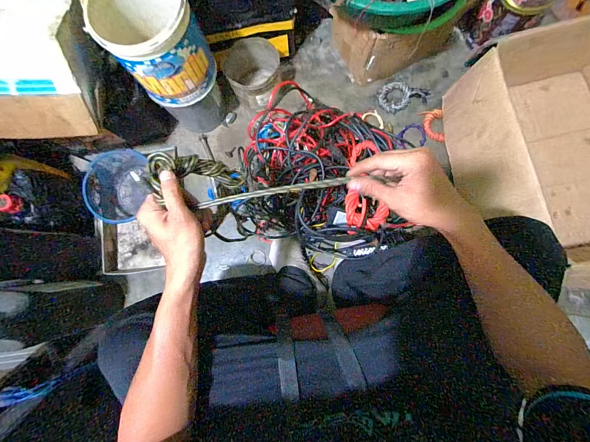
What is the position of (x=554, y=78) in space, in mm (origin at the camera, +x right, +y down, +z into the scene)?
(714, -393, 778)

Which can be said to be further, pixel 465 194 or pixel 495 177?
pixel 465 194

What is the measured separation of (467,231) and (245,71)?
70.9 cm

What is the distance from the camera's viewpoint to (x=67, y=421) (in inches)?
23.41

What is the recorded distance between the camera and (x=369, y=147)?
0.663 m

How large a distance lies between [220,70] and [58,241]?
0.606 meters

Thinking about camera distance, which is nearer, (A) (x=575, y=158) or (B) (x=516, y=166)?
(B) (x=516, y=166)

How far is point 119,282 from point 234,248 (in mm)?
339

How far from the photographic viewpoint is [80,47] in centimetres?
52.9

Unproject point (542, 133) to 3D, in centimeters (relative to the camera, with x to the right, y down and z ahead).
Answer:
(67.3, -23.7, 76.7)

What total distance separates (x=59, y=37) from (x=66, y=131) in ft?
0.571

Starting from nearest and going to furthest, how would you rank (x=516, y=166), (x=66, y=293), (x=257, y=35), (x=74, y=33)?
(x=74, y=33) < (x=516, y=166) < (x=66, y=293) < (x=257, y=35)

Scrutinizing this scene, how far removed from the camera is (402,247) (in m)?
0.582

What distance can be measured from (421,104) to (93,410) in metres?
1.142

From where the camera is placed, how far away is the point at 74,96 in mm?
528

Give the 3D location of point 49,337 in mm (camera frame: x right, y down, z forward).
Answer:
(-533, 254, 615)

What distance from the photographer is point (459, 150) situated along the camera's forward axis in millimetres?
694

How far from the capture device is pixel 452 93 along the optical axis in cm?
73.1

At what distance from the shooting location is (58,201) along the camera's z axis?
0.723 meters

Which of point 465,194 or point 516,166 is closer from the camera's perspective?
point 516,166

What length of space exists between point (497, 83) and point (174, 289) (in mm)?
738

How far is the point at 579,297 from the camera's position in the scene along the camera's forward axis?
0.719m

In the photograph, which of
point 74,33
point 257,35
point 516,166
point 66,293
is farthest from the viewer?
point 257,35
